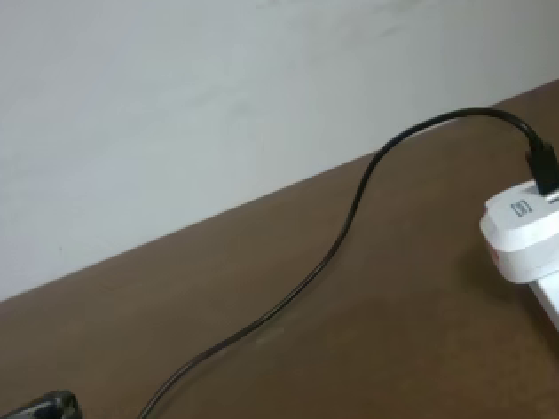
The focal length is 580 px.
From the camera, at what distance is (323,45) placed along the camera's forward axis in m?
0.569

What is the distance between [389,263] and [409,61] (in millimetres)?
241

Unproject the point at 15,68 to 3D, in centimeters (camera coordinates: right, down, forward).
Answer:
(-25.2, -13.7, 59.8)

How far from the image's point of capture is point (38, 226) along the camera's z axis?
67.8 cm

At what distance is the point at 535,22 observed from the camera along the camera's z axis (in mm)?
544

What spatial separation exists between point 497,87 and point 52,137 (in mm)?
463

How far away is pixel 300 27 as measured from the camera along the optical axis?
0.563 meters

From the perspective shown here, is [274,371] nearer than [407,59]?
Yes

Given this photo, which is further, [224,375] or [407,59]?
[407,59]

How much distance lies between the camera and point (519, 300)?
13.13 inches

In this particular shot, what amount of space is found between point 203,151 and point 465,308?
0.361 meters

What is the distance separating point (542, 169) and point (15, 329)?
22.13 inches

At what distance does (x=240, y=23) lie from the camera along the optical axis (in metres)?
0.565

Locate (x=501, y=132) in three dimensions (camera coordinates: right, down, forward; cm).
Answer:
(21.2, -7.4, 52.7)

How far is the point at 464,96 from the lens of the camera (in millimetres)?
583

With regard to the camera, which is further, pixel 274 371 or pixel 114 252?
pixel 114 252

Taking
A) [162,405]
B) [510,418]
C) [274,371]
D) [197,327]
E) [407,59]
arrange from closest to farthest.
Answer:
[510,418] < [274,371] < [162,405] < [197,327] < [407,59]

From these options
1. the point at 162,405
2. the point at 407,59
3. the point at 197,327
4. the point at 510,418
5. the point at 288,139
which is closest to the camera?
the point at 510,418

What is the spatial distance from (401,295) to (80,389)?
0.271 meters

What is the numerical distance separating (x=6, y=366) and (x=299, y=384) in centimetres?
34.3

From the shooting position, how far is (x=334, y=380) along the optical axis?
0.353m

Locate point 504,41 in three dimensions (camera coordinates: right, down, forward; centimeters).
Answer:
(22.7, -16.9, 55.4)

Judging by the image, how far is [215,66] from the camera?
23.06 inches
